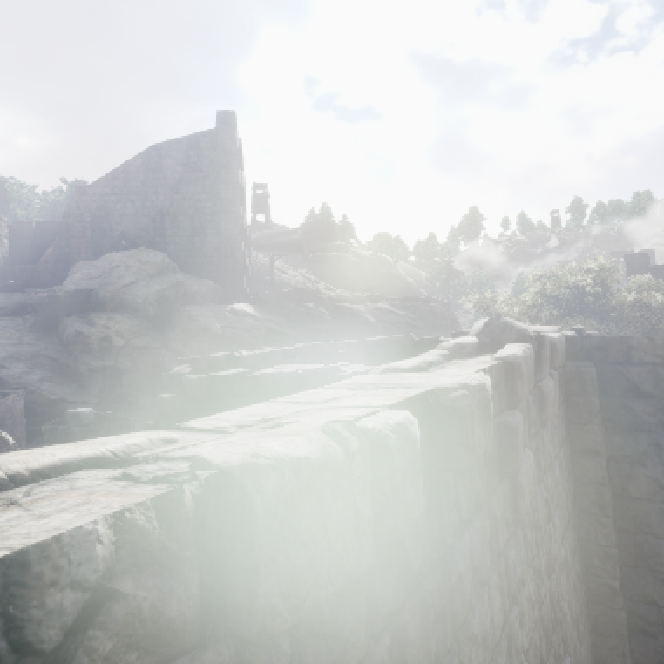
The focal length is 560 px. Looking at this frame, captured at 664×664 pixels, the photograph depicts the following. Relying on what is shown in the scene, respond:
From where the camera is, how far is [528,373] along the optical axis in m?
4.07

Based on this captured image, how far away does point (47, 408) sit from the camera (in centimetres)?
2623

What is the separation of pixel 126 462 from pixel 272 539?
0.46m

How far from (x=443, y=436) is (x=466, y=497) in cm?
60

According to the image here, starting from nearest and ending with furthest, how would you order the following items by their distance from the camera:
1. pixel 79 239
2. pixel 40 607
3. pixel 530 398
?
1. pixel 40 607
2. pixel 530 398
3. pixel 79 239

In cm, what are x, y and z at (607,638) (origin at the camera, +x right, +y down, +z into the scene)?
(330, 365, 666)

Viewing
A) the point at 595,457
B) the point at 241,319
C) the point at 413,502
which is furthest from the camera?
the point at 241,319

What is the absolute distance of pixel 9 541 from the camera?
88 centimetres

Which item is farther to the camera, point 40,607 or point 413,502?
point 413,502

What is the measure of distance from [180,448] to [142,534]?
0.52 meters

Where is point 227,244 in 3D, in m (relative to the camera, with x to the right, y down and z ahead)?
(-6.81, -5.80, 36.92)

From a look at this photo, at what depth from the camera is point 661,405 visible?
21.6ft

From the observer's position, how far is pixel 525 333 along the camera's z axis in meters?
4.62

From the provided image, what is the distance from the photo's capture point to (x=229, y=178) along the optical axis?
36984 mm

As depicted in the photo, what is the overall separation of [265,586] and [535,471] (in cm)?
392

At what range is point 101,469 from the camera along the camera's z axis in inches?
53.8

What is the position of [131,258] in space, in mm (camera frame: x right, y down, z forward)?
(-11216, -4172, 31808)

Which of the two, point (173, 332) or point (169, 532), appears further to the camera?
point (173, 332)

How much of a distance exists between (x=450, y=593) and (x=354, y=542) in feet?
4.40

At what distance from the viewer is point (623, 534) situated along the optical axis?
6.88 meters

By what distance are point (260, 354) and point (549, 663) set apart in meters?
13.2

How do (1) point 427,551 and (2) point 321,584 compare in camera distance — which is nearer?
(2) point 321,584

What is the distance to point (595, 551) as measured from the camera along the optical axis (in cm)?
668
